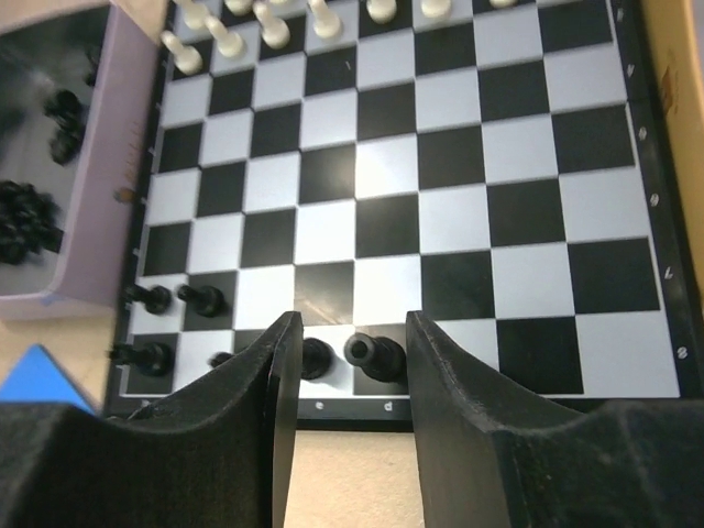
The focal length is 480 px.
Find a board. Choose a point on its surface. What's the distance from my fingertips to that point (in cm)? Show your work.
Where the fingertips would meet: at (353, 320), depth ≈ 15.0 cm
Board: at (416, 164), depth ≈ 23.4 cm
Ahead = object depth - fingertip depth = 23.4 - 15.0 = 8.4 cm
Right of the fingertips ≈ 3.0 cm
Down from the fingertips ≈ -6.8 cm
Total distance = √(ahead² + right² + down²) = √(8.4² + 3.0² + (-6.8)²) = 11.2 cm
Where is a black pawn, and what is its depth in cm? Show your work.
Pixel: (374, 354)
Opposite edges: (372, 377), (378, 337)
Span in the image = √((378 - 372)² + (377 - 337)²) = 40 px
Actual span ≈ 1.8 cm
Depth = focal length · actual span / span in the image = 480 · 1.8 / 40 = 21.6 cm
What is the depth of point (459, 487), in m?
0.072
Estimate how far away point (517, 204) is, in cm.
21.4
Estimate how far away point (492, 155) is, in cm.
22.4
